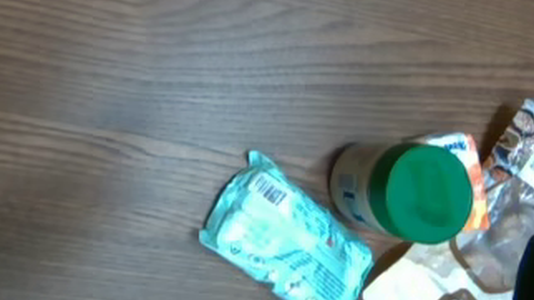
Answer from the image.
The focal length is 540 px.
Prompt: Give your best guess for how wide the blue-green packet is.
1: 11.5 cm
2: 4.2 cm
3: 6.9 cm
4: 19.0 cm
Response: 3

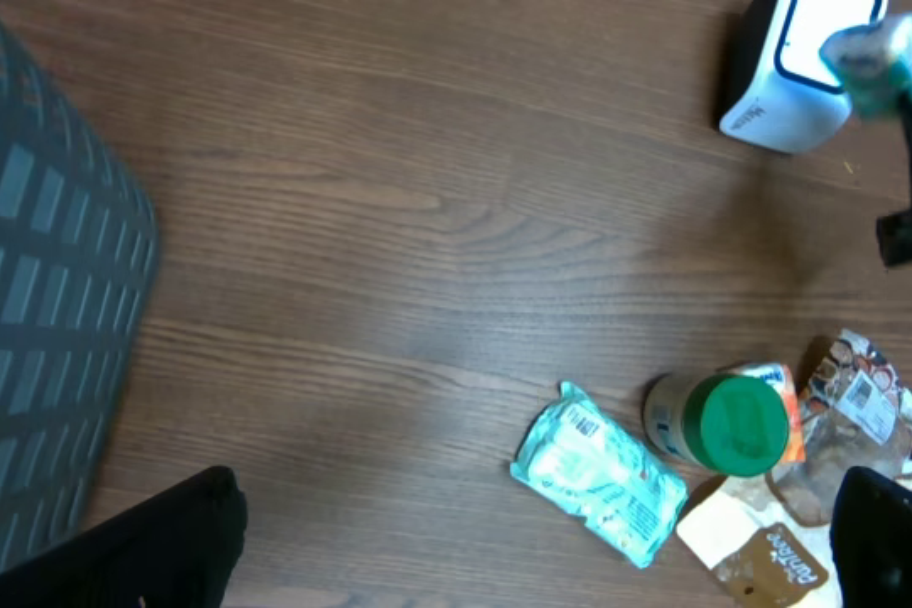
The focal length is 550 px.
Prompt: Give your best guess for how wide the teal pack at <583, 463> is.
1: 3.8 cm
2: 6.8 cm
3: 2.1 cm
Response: 2

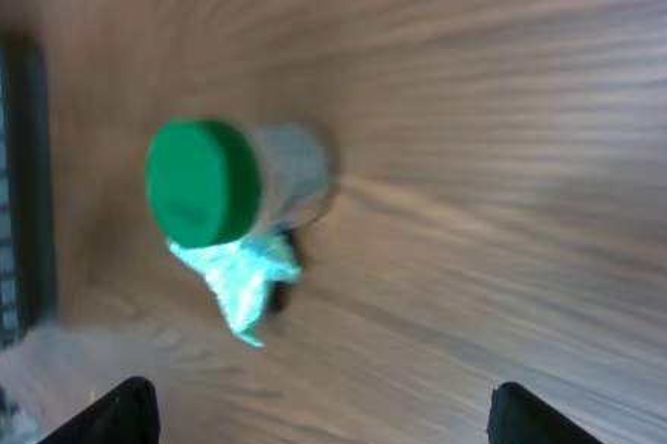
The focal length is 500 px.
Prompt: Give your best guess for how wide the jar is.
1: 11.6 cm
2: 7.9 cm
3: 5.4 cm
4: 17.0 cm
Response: 3

